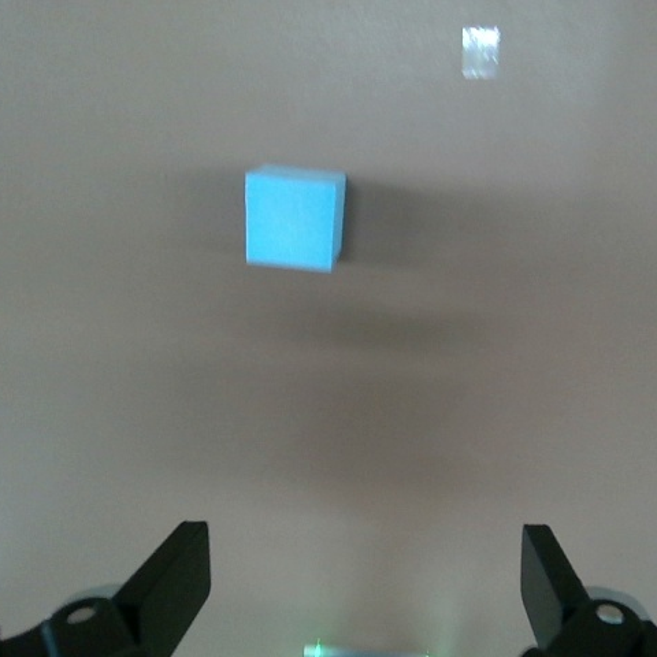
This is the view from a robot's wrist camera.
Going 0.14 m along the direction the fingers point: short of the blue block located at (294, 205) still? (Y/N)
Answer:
Y
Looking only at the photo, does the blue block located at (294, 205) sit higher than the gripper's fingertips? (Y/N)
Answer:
Y
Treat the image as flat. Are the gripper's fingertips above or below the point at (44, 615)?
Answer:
above
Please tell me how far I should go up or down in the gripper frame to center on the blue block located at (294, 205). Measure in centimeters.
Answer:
13.2 up
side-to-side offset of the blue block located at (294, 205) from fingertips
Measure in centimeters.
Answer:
6.2 left
